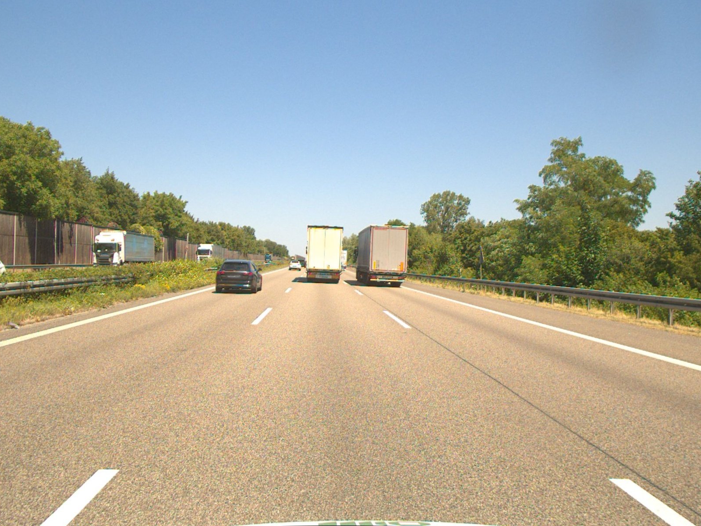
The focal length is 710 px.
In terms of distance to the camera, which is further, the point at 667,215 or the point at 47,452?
the point at 667,215

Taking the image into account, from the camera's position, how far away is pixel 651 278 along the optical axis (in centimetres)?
3014

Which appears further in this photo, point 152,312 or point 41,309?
point 152,312

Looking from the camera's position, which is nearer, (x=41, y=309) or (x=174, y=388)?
(x=174, y=388)

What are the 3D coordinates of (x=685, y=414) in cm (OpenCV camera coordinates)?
(350, 151, 747)

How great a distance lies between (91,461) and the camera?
5.35m

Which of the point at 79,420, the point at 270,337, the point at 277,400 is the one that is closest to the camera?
the point at 79,420

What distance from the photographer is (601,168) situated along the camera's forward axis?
45.6 m

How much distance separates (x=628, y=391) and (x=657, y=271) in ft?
75.2

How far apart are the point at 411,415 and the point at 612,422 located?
1972mm

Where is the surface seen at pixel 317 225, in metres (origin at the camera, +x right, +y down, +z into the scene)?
(-2.36, -2.53, 50.32)

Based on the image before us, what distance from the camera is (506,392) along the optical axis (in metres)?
8.54

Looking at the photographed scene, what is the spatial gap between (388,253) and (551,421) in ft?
131

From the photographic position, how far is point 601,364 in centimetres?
1119

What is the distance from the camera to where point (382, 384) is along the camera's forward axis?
8.96 metres

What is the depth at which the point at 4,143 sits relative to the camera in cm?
6595

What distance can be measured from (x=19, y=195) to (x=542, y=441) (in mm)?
68873

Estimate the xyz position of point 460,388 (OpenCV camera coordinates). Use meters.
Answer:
(1.38, 1.49, 8.88)

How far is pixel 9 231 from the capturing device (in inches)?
2548

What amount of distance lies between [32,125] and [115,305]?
57.1 metres

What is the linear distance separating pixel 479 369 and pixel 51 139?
68.1 meters

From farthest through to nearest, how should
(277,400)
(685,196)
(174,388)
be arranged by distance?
(685,196) → (174,388) → (277,400)

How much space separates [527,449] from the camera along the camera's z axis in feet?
19.4
